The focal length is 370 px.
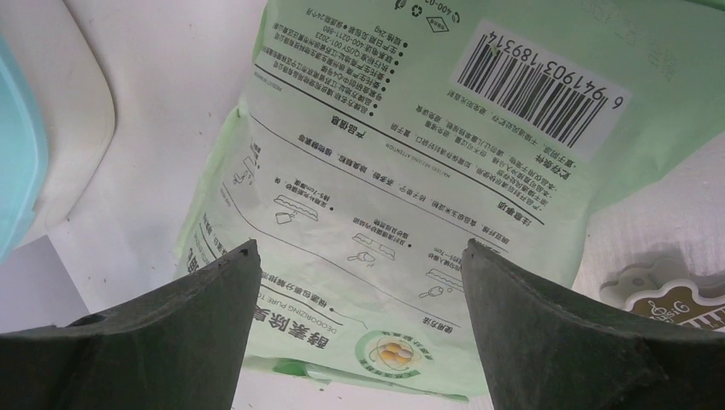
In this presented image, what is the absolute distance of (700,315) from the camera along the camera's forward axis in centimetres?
18.8

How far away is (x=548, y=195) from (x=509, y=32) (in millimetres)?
76

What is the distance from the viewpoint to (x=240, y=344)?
0.403ft

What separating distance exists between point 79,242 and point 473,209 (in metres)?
0.673

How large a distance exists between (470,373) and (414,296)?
2.50 inches

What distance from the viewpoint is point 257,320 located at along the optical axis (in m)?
0.222

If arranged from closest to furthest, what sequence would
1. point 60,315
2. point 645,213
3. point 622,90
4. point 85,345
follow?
point 85,345 → point 622,90 → point 645,213 → point 60,315

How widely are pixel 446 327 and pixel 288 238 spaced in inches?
4.01

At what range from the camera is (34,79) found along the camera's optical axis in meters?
0.322

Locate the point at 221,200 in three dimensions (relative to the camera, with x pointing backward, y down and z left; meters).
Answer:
(-0.222, -0.003, 0.087)

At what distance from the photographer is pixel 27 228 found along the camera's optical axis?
0.463m

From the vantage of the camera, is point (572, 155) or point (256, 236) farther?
point (256, 236)

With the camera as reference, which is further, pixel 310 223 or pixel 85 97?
pixel 85 97

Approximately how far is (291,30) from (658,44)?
0.523 feet

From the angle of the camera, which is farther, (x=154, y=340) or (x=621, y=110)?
(x=621, y=110)

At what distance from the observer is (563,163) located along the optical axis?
16.7 centimetres

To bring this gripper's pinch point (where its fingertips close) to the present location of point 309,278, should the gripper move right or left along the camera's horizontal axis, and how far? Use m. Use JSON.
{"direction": "left", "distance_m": 0.031}

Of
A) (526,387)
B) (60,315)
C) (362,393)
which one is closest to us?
(526,387)

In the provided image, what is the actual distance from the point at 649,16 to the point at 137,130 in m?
0.448

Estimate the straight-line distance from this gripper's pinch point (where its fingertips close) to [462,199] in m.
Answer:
0.071

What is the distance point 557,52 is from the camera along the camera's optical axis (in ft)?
0.496

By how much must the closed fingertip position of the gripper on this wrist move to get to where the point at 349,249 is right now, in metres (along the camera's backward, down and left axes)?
(-0.053, 0.008, 0.007)

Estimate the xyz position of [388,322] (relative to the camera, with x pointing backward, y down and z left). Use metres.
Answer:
(-0.210, 0.067, -0.013)

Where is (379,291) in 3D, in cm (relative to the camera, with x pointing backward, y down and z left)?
(-20.6, 4.8, -0.7)

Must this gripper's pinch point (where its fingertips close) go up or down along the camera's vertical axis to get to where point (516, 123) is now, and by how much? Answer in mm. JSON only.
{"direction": "up", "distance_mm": 54}

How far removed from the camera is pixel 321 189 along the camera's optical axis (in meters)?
0.200

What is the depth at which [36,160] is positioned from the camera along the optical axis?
13.57 inches
